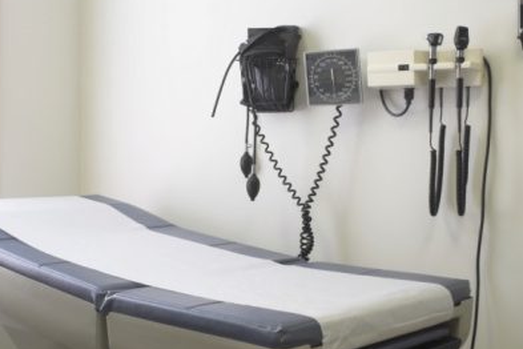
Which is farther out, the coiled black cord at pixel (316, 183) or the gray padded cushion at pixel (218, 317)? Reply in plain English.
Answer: Ranking the coiled black cord at pixel (316, 183) and the gray padded cushion at pixel (218, 317) by depth, the farther comes out as the coiled black cord.
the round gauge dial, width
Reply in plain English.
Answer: The breadth of the round gauge dial is about 0.16 meters.
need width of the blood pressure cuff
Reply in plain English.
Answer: The real width of the blood pressure cuff is roughly 0.16 meters.
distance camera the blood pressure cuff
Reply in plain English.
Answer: The depth at the blood pressure cuff is 2.95 meters.
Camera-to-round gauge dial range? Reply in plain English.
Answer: The depth at the round gauge dial is 2.81 meters.
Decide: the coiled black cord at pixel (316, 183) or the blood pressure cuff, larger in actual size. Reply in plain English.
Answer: Of the two objects, the coiled black cord at pixel (316, 183) and the blood pressure cuff, the larger is the coiled black cord.
